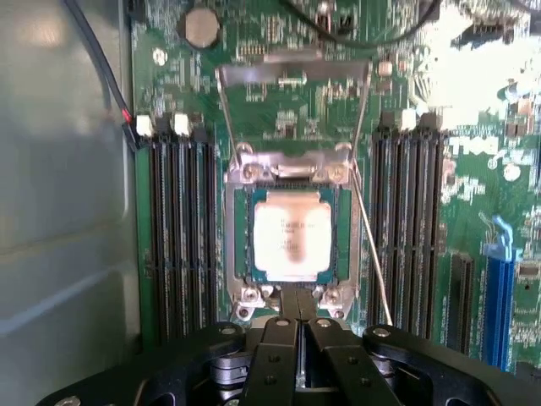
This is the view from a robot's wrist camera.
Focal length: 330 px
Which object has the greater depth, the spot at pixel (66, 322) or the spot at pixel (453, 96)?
The spot at pixel (453, 96)
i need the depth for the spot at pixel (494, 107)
18.0 centimeters
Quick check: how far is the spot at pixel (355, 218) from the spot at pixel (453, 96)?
8.6 centimeters
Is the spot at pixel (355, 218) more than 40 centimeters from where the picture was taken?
No
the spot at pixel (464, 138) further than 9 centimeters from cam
Yes
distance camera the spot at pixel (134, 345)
20.2 centimeters
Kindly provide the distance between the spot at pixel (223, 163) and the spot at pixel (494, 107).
15.3 centimeters
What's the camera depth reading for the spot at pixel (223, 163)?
19.1 centimeters
